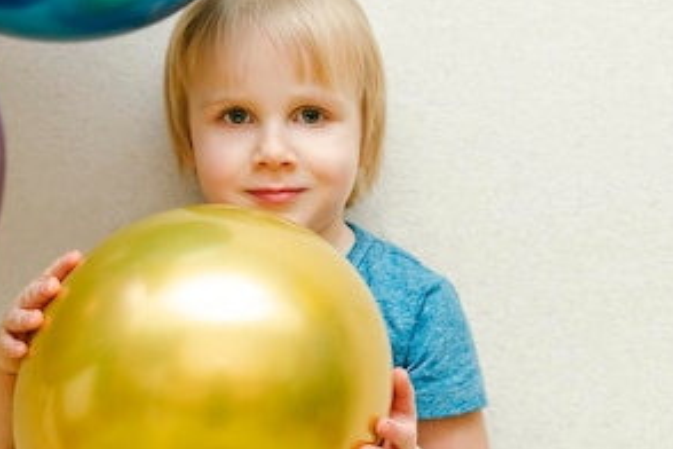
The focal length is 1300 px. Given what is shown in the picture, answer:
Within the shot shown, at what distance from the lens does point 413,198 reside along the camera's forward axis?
1.11m

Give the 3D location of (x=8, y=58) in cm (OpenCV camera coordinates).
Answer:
(-28, -14, 112)

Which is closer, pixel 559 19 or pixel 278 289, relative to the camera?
pixel 278 289

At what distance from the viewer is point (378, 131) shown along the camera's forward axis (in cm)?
108

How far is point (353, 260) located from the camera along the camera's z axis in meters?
1.04

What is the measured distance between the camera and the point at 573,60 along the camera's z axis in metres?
1.12

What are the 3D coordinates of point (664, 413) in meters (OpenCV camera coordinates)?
(0.28, 0.16, 1.10)

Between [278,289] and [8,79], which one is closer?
[278,289]

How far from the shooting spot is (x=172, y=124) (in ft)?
3.54

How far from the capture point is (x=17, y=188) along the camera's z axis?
3.69 feet

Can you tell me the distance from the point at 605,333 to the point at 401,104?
0.86 feet

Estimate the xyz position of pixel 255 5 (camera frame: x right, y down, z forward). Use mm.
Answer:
(-61, -164, 997)

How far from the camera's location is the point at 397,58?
1.12 meters

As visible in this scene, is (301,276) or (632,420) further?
(632,420)

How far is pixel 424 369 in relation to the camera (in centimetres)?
99

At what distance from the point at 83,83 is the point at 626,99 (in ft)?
1.52

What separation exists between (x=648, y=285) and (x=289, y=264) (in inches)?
17.9

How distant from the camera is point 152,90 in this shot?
3.68 ft

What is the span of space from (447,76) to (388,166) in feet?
0.30

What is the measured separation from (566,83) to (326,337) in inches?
18.2

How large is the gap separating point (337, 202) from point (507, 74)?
0.22 m
